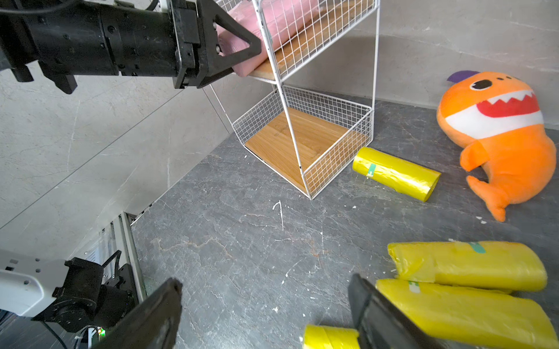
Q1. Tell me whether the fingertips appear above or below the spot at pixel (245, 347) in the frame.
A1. above

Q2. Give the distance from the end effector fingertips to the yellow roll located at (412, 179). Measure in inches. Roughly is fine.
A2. 13 inches

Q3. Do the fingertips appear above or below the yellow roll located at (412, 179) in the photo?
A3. below

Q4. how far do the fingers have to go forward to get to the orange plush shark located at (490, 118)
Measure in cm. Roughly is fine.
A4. 24 centimetres

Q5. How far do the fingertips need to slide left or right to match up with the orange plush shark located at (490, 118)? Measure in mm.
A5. right 328 millimetres

